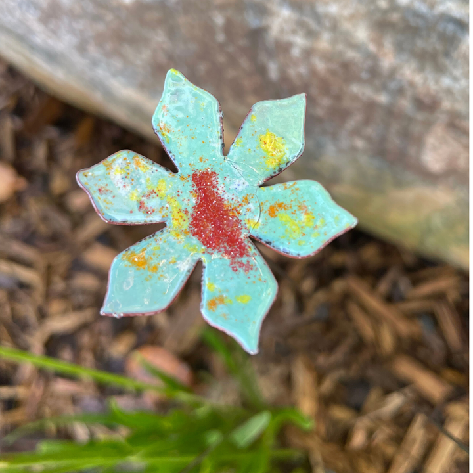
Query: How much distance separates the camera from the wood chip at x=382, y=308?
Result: approx. 0.315m
